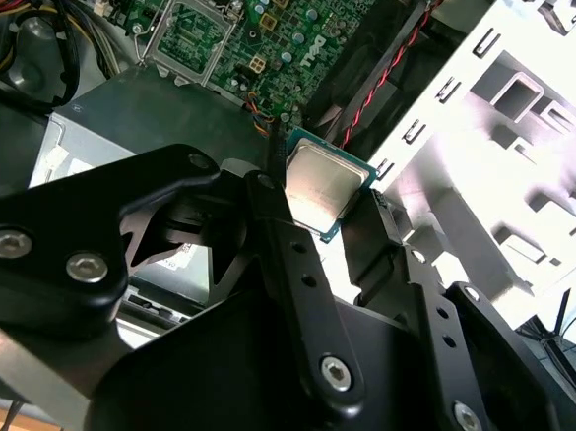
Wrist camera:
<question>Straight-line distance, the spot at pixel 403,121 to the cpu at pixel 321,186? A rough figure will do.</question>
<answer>About 5 centimeters.</answer>
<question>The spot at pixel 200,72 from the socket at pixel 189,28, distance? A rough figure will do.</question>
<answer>Somewhere around 3 centimeters.</answer>
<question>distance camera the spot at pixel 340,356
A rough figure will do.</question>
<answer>About 7 centimeters.</answer>
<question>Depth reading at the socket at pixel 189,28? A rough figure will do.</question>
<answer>About 29 centimeters from the camera.</answer>
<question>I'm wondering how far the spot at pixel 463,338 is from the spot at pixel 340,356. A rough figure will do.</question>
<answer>approx 4 centimeters</answer>
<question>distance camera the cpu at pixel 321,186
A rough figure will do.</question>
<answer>15 centimeters or so.</answer>
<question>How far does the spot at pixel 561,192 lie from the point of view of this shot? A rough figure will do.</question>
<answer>Depth: 38 centimeters.</answer>
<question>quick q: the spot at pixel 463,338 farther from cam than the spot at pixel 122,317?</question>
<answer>no</answer>
